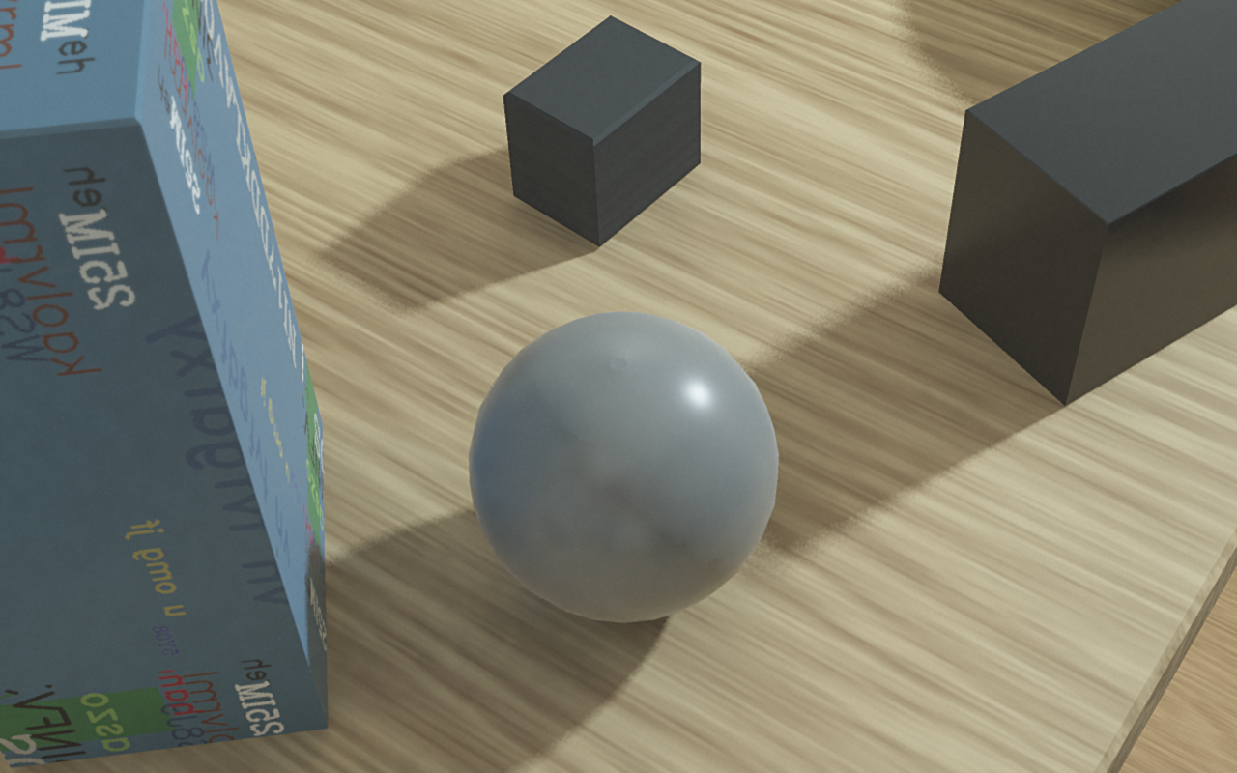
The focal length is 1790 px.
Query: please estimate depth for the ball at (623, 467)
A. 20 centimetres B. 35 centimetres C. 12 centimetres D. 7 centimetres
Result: B.
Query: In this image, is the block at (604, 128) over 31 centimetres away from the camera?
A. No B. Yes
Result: B.
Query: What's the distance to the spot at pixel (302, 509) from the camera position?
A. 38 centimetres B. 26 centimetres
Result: A.
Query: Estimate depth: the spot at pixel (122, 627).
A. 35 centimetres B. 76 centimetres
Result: A.
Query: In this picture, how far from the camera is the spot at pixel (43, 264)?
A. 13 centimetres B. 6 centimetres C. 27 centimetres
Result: C.
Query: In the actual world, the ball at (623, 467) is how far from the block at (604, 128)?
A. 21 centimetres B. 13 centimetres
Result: B.
